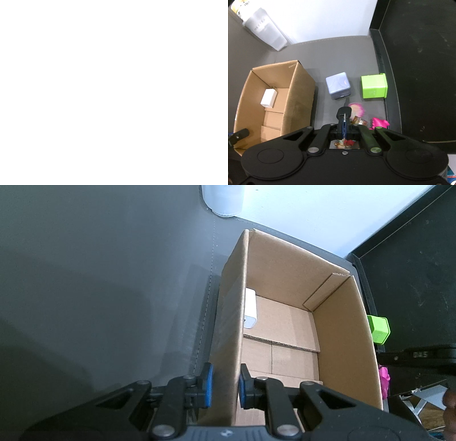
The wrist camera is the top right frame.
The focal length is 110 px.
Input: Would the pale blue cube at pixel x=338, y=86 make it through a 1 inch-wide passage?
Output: No
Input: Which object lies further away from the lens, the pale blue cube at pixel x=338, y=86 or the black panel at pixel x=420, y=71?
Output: pale blue cube
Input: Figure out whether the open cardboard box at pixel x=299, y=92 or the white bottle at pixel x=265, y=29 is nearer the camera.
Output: open cardboard box
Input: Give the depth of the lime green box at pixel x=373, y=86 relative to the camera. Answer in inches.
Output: 7.7
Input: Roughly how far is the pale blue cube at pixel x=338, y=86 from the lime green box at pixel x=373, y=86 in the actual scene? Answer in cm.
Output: 6.6
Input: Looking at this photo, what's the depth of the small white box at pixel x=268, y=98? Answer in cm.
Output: 20.5
